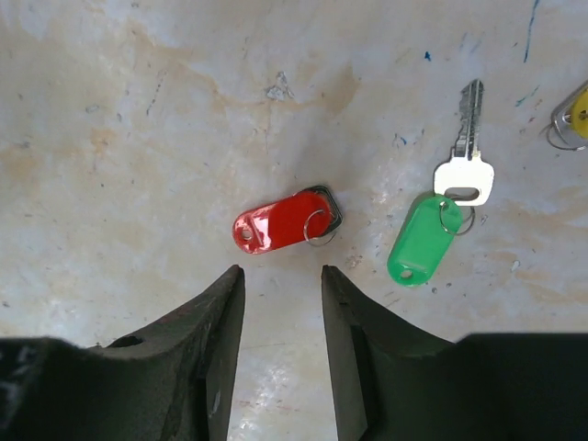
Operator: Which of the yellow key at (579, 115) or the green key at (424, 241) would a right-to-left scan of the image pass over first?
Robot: The yellow key.
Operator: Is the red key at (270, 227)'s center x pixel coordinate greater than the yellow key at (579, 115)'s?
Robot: No.
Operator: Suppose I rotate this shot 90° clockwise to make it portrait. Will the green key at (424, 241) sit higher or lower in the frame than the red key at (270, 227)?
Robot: Lower.
